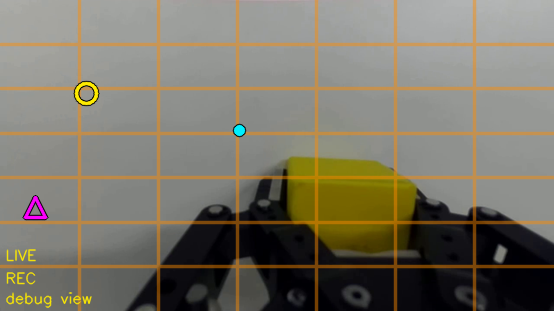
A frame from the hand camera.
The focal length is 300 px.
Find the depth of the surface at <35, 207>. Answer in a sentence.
The depth is 16 cm.

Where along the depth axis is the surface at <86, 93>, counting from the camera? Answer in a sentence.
I'd estimate 15 cm.

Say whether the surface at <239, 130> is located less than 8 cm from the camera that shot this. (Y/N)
N.

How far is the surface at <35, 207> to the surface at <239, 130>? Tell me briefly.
About 12 cm apart.

